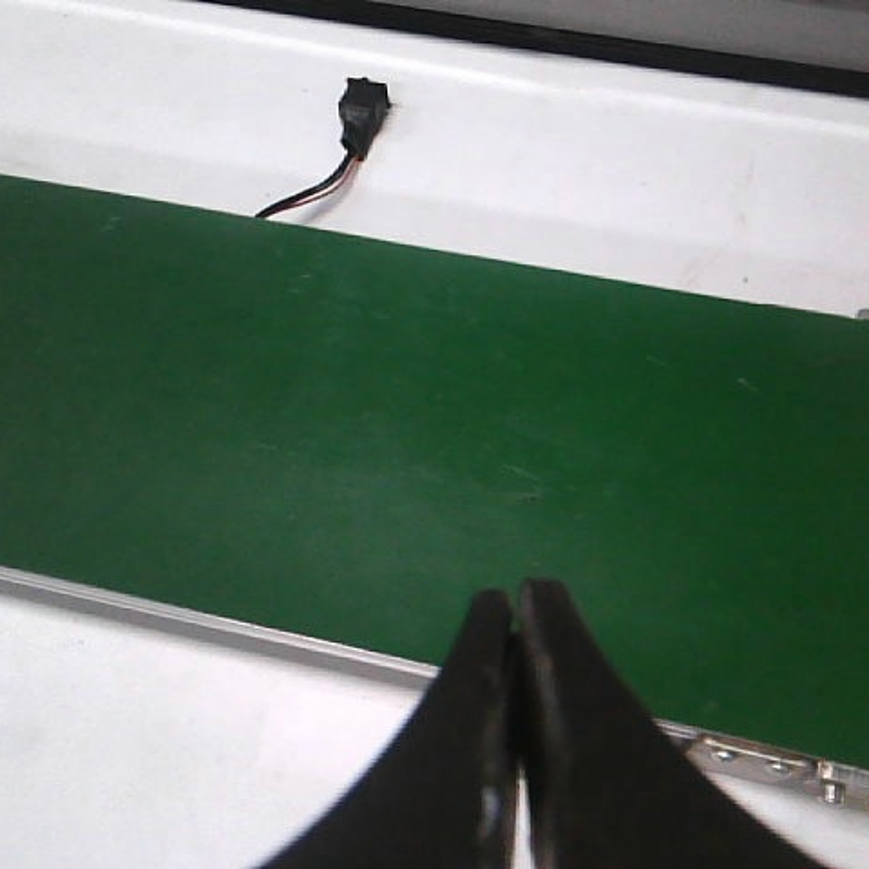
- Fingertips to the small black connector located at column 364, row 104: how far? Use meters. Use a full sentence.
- From the fingertips, the distance to the small black connector located at column 364, row 104 comes to 0.378 meters.
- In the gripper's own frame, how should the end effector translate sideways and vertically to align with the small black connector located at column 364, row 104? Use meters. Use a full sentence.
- The alignment correction needed for the small black connector located at column 364, row 104 in the tool frame is 0.077 meters to the left and 0.059 meters up.
